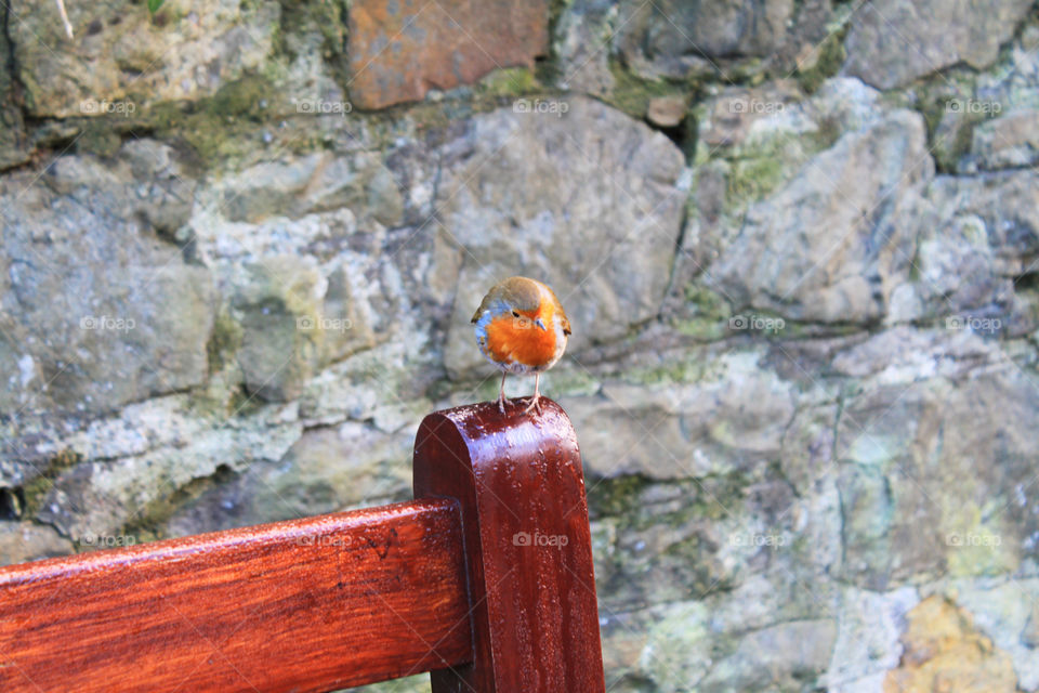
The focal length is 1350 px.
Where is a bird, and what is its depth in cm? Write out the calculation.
Location: (521, 331)
Edges: (517, 277), (527, 413)
Apparent span = √((527 − 517)² + (413 − 277)²) = 136 px
Actual span ≈ 11.4 cm
Distance from the camera = focal length × actual span ÷ apparent span = 1350 × 11.4 ÷ 136 = 113.2 cm
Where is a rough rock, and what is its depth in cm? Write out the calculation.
Location: (562, 216)
Edges: (445, 233), (681, 198)
Apparent span = √((681 − 445)² + (233 − 198)²) = 239 px
Actual span ≈ 22.8 cm
Distance from the camera = focal length × actual span ÷ apparent span = 1350 × 22.8 ÷ 239 = 128.8 cm
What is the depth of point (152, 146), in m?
1.154
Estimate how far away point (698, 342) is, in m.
1.360
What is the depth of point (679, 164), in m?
1.331
